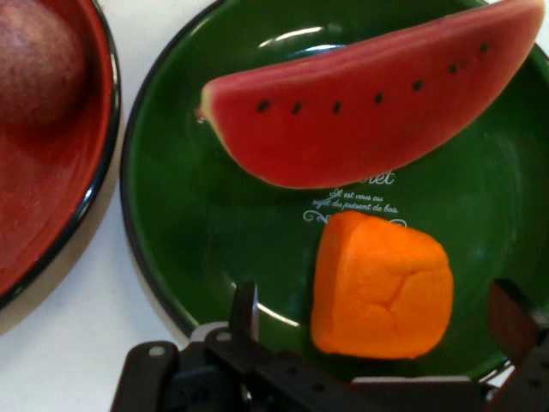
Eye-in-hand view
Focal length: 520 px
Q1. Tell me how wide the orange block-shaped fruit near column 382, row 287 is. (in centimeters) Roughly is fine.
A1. 6cm

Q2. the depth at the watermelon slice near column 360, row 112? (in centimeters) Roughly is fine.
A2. 23cm

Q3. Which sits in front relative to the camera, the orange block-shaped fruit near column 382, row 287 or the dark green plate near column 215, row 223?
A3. The orange block-shaped fruit

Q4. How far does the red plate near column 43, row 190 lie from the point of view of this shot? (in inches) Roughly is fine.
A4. 11in

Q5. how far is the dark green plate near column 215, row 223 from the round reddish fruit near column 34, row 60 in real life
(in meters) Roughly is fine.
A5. 0.11m

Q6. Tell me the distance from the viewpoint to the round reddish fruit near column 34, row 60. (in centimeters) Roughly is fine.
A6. 24cm

